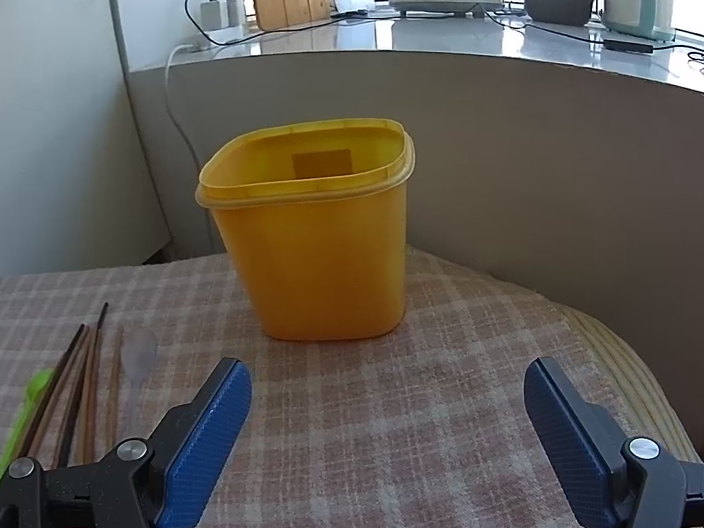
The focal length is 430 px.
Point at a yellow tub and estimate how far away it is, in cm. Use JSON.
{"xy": [310, 204], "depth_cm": 24.0}
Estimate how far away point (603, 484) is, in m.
0.064
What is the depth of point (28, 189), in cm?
42.6
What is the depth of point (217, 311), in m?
0.356
